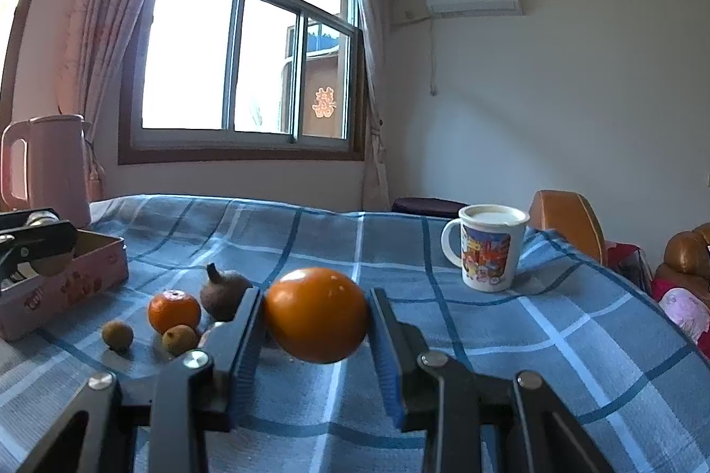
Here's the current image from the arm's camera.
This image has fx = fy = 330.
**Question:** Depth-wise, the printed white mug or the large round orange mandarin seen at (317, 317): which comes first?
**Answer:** The large round orange mandarin.

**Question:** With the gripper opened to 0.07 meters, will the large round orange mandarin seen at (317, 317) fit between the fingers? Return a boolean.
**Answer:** True

